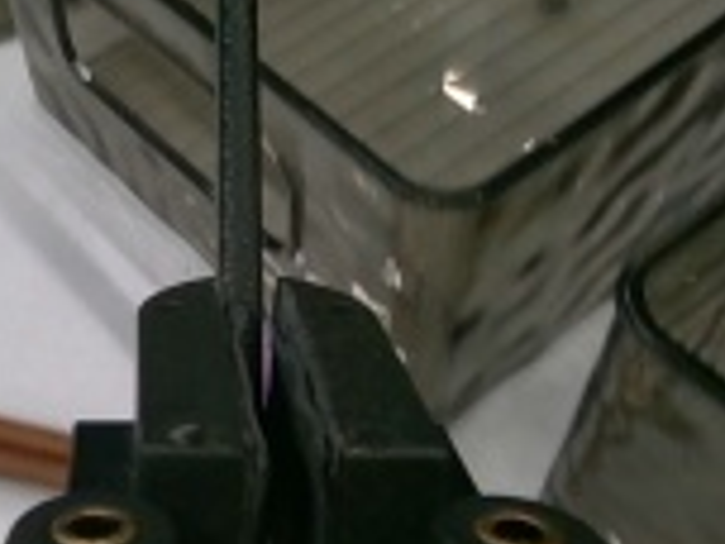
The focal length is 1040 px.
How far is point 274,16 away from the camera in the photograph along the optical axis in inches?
11.90

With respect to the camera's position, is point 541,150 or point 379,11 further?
point 379,11

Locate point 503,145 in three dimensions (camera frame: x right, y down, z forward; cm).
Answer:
(3.3, -3.1, 27.1)

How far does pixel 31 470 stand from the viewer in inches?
7.92

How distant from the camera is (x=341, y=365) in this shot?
0.286 feet

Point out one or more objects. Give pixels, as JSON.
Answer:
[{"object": "black chopstick", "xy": [231, 2]}]

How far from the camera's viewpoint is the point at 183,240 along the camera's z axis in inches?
9.83

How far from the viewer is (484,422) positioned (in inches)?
8.77

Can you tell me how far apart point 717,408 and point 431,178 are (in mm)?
131

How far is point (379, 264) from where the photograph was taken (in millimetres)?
183

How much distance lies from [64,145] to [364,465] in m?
0.216

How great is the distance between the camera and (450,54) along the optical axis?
0.957 ft

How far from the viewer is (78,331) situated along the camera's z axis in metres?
0.233

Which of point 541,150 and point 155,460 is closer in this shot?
point 155,460

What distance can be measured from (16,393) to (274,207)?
74 mm

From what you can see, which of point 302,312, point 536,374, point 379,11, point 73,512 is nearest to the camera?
point 73,512

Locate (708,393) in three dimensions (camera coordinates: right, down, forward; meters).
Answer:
(0.042, 0.015, 0.143)

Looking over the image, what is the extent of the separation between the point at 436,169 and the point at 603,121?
0.096m
